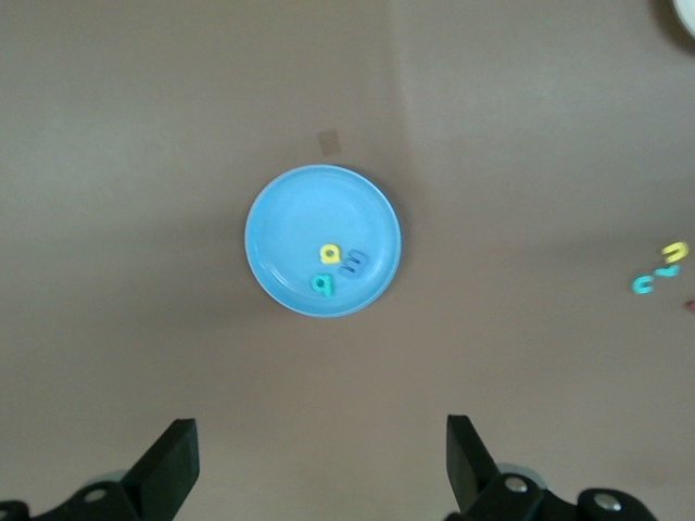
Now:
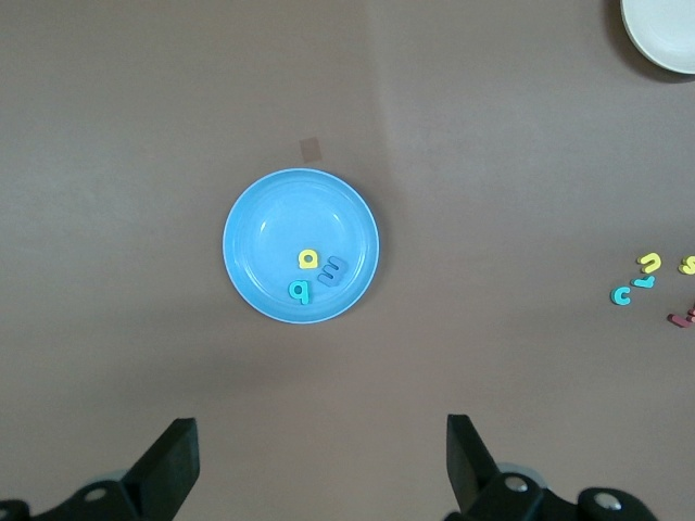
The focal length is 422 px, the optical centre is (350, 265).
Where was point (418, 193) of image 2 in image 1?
[440, 185]
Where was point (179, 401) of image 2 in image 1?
[210, 385]
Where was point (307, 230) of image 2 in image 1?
[328, 225]
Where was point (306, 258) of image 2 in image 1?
[327, 253]
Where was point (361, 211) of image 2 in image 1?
[381, 206]
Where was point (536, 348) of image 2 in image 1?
[554, 335]
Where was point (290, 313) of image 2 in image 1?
[313, 305]
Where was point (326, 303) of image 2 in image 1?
[348, 296]
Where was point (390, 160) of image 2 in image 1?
[411, 151]
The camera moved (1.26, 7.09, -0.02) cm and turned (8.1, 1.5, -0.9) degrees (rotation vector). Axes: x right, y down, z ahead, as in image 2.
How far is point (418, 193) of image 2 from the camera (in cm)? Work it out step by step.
Same point in image 1: (440, 185)
Lens distortion: small
Without the rotation = (440, 185) rotated by (-8.1, -1.5, 0.9) degrees = (428, 247)
Shift in y = 247 − 193 = 54 px
Pixels from centre = 247 − 265 = -18 px
Depth = (focal length × move down − pixels from centre × move ahead) ÷ shift = (422 × 7.09 − (-18) × (-0.02)) ÷ 54 = (2991.98 − 0.36) ÷ 54 = 2991.62 ÷ 54 = 55.4 cm
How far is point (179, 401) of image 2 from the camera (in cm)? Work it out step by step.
Same point in image 1: (210, 385)
Lens distortion: small
Without the rotation = (210, 385) rotated by (-8.1, -1.5, 0.9) degrees = (187, 452)
Shift in y = 452 − 401 = 51 px
Pixels from centre = 452 − 265 = 187 px
Depth = (focal length × move down − pixels from centre × move ahead) ÷ shift = (422 × 7.09 − 187 × (-0.02)) ÷ 51 = (2991.98 − (-3.74)) ÷ 51 = 2995.72 ÷ 51 = 58.7 cm
